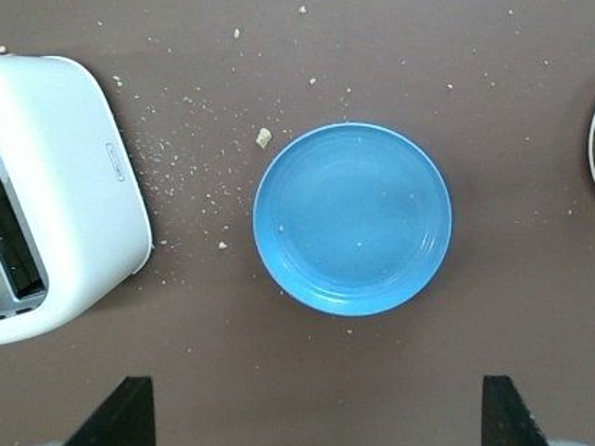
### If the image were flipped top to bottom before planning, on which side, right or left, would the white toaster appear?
left

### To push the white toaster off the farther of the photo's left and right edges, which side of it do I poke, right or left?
left

